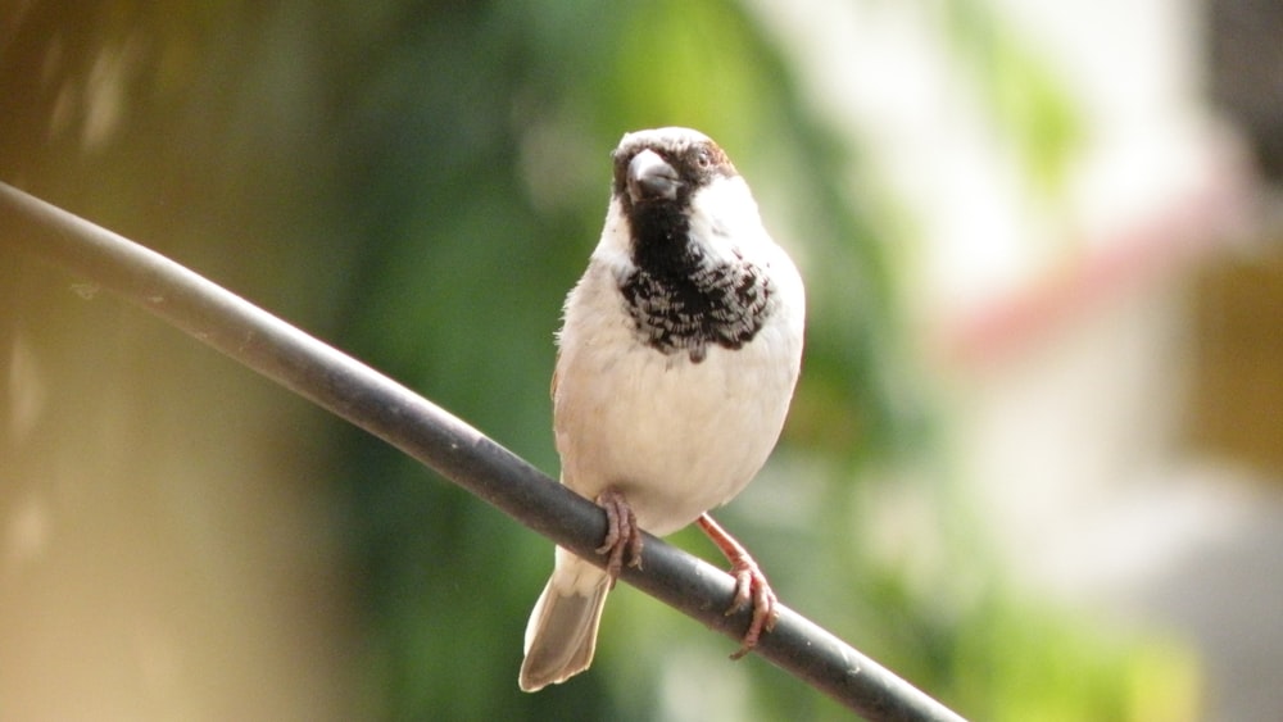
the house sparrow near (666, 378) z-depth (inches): 20.8
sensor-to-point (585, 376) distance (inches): 21.2
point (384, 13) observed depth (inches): 22.5
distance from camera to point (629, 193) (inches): 19.9
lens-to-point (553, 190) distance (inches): 24.6
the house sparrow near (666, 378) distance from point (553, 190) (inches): 4.4
